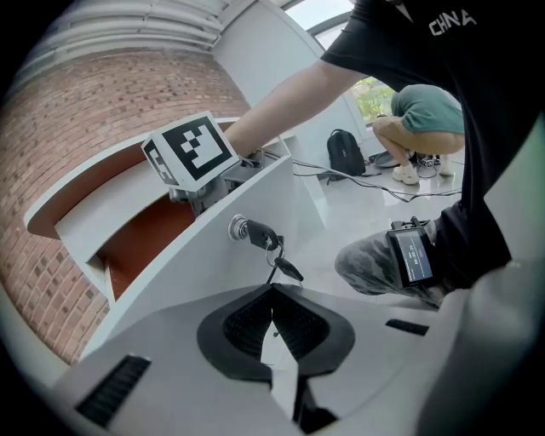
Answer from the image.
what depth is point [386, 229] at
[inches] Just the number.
23.6
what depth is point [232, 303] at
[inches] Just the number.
2.8
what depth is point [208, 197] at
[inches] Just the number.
5.7
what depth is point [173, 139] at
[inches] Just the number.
3.2
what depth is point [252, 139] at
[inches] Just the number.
7.3
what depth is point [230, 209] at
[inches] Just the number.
3.5
